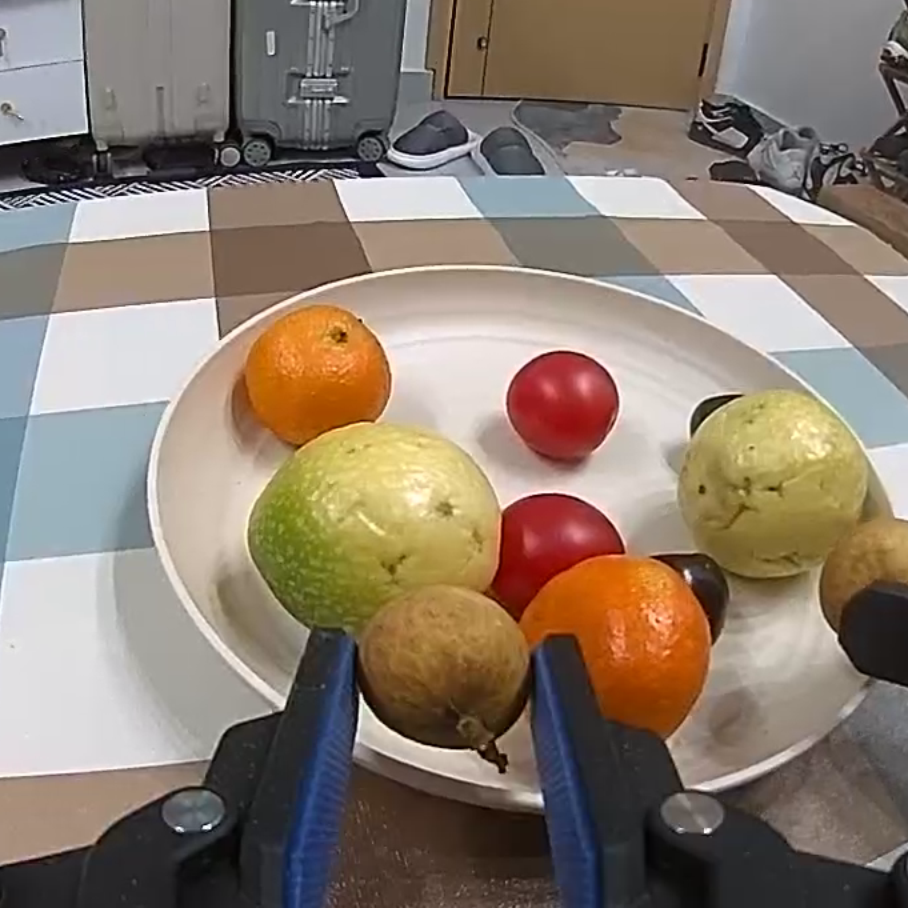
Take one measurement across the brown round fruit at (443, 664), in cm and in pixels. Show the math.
Real size ≈ 2.4 cm
Opposite edges: (418, 743), (467, 589)
Size in the image = √((467 - 418)² + (743 - 589)²) = 162 px
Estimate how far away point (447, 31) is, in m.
2.318
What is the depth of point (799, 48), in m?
2.341
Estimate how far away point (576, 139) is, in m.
2.198
